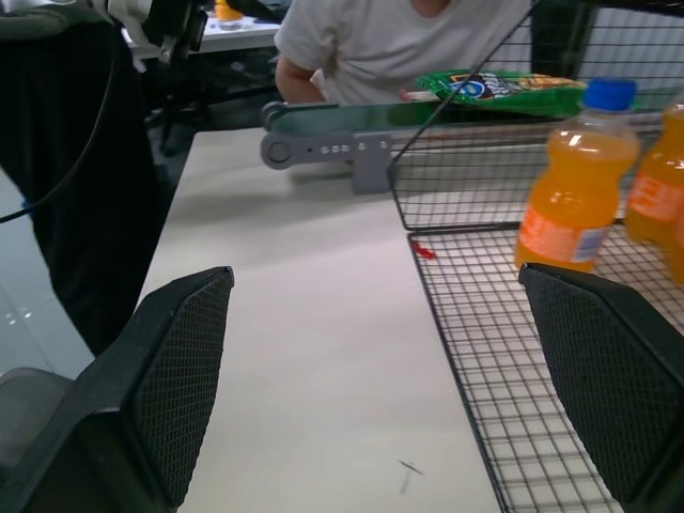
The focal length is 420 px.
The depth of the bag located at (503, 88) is 480 mm.
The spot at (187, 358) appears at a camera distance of 73 mm.
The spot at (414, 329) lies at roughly 316 mm from the camera.
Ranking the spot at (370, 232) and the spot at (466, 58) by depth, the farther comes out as the spot at (466, 58).
